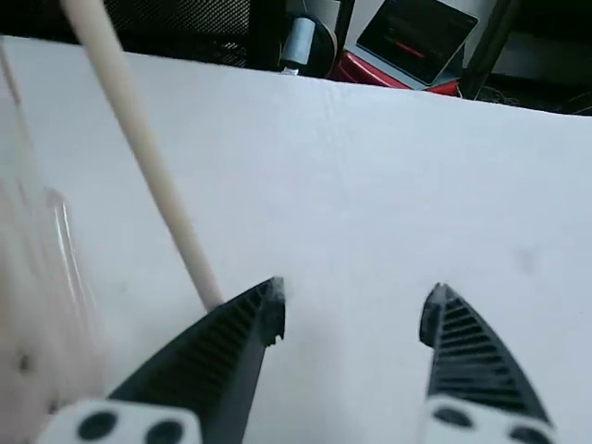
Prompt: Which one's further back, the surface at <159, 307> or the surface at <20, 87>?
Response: My answer is the surface at <20, 87>.

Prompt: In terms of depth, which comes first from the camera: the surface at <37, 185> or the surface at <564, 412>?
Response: the surface at <564, 412>

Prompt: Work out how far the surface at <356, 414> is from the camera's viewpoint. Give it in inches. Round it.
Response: About 5in from the camera.

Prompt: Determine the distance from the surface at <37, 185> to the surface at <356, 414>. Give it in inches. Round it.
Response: Roughly 6in.

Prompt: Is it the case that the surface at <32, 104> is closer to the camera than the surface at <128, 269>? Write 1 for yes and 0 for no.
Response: 0

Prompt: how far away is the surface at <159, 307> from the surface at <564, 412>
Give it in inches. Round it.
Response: Just about 6in.

